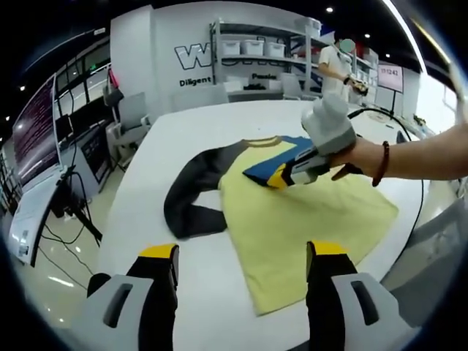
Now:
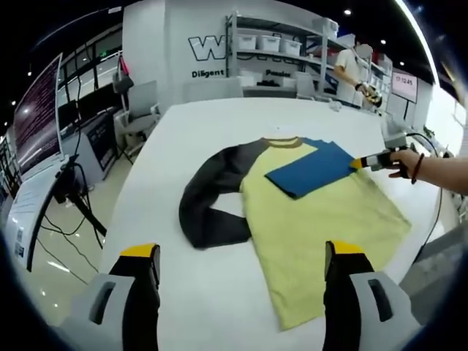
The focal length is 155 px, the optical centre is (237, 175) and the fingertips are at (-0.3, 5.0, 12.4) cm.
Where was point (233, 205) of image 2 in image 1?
[212, 201]
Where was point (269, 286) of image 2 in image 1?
[245, 271]
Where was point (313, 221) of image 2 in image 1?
[290, 212]
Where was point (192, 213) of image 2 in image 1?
[175, 209]
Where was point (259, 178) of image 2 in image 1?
[237, 176]
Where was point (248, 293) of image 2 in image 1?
[225, 280]
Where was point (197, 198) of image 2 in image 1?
[179, 196]
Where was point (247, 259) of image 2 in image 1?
[224, 248]
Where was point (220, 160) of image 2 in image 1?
[200, 161]
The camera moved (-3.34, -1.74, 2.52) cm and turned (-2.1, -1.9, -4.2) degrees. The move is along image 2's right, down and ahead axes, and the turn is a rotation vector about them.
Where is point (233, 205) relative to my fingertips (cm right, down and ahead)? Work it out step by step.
In image 1: (212, 201)
Lens distortion: small
Without the rotation = (212, 201) rotated by (2.1, 1.9, 4.2) degrees = (216, 193)
Disparity in x = 216 - 233 = -17 px
Pixels from centre = 216 - 237 = -21 px
Depth = (focal length · move right - pixels from centre · move ahead) / disparity = (155 · (-3.34) - (-21) · 2.52) / (-17) = (-517.7 - (-52.92)) / (-17) = -464.78 / (-17) = 27.3 cm
Right of the camera = (x - centre x) · depth / focal length = (233 - 237) · 27.3 / 155 = -0.7 cm
Down from the camera = (y - centre y) · depth / focal length = (205 - 175) · 27.3 / 155 = 5.3 cm
Offset = (right, down, depth) - fingertips = (-0.7, 5.3, 27.3) - (-0.3, 5.0, 12.4) = (-0.4, 0.3, 14.9) cm
Is that point where the fingertips would close? no
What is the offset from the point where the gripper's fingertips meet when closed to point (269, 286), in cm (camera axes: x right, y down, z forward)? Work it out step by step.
In image 1: (245, 271)
Lens distortion: too large to triangulate
Estimated depth ≈ 15.9 cm
Right of the camera ≈ 4.1 cm
Down from the camera ≈ 14.2 cm
Offset = (right, down, depth) - fingertips = (4.1, 14.2, 15.9) - (-0.3, 5.0, 12.4) = (4.4, 9.2, 3.5) cm
Is that point where the fingertips would close? no
